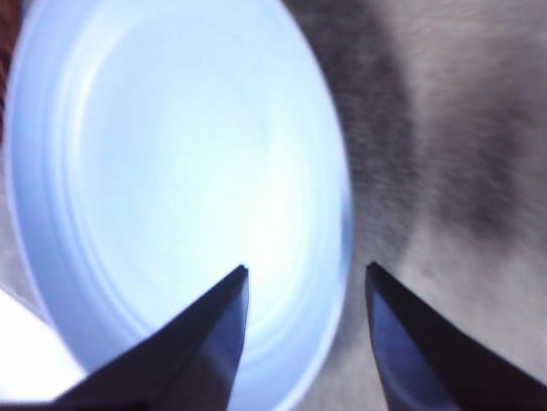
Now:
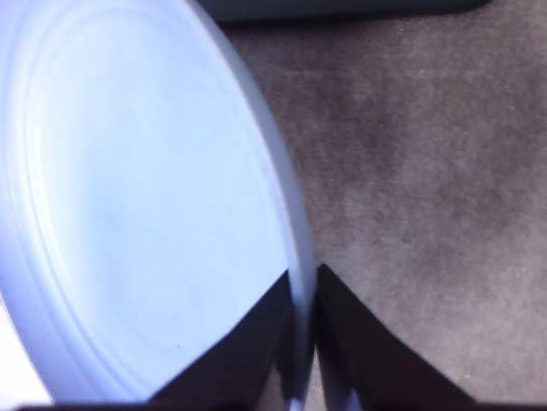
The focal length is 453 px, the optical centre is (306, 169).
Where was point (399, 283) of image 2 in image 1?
hidden
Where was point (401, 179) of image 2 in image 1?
[423, 187]
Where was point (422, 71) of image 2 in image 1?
[466, 27]
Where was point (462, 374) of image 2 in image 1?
out of view
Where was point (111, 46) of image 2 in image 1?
out of view
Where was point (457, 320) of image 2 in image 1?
hidden
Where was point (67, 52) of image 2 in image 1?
out of view
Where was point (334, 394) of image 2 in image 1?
on the gripper
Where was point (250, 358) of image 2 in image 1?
on the gripper
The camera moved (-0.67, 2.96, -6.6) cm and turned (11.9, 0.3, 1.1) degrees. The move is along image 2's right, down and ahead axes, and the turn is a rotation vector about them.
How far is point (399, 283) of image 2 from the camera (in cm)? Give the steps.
In image 1: hidden, so can't triangulate
Depth ~ 20.2 cm
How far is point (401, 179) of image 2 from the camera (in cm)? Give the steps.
In image 1: (423, 187)
Lens distortion: small
Without the rotation = (423, 187) rotated by (-11.9, -0.3, -1.1) degrees = (425, 281)
Parallax in y = 281 - 179 = 102 px
Pixels from centre = 281 - 169 = 112 px
Depth = (focal length * move down - pixels from centre * move ahead) / parallax = (453 * 2.96 - 112 * (-6.6)) / 102 = (1340.88 - (-739.2)) / 102 = 2080.08 / 102 = 20.4 cm
